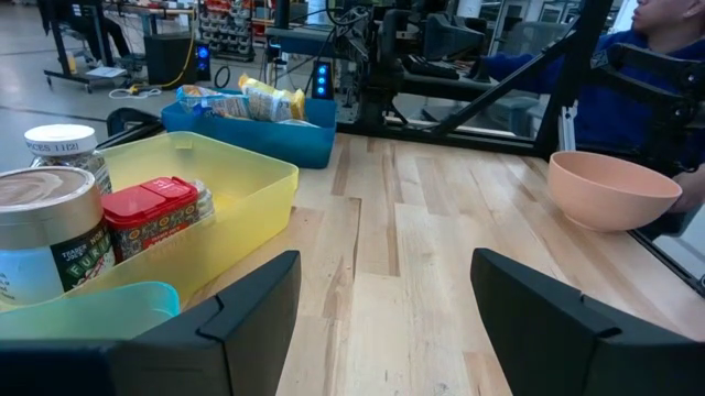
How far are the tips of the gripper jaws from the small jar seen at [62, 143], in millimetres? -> 299
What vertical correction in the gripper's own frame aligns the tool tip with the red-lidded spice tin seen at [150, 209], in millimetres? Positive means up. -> -34
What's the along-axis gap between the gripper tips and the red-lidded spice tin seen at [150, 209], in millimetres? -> 134
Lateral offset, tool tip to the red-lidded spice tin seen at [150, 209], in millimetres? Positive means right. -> -154
